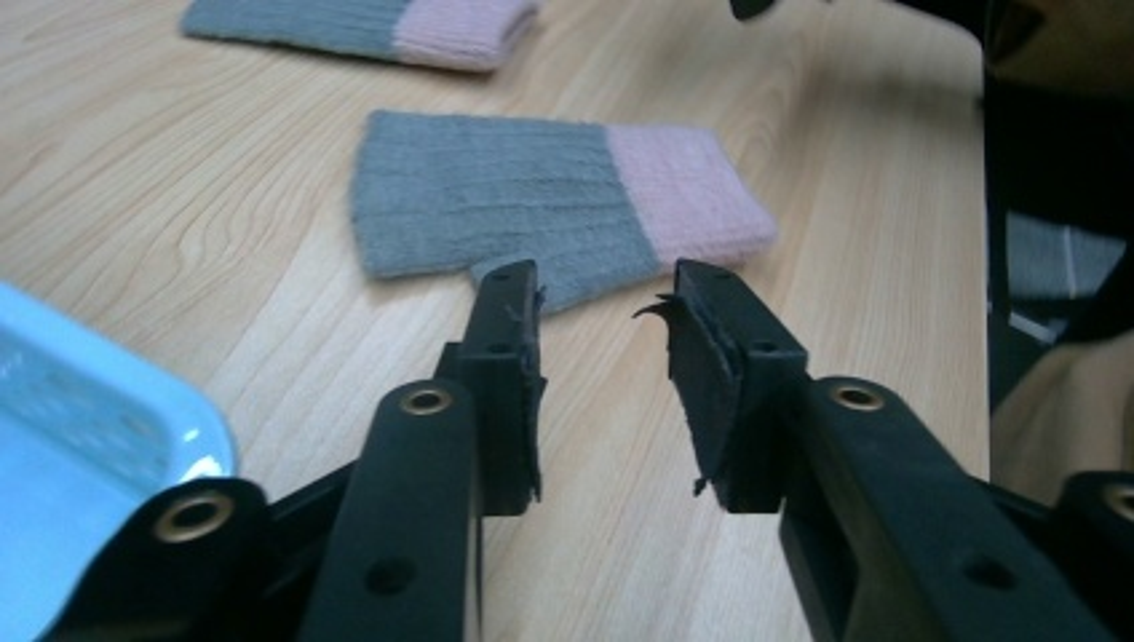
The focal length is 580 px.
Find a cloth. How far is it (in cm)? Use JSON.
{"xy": [482, 193], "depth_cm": 22.6}
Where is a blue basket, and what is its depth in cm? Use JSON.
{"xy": [81, 389], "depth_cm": 9.2}
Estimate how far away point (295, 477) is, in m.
0.157
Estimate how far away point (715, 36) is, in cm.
36.3
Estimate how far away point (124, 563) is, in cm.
5.2
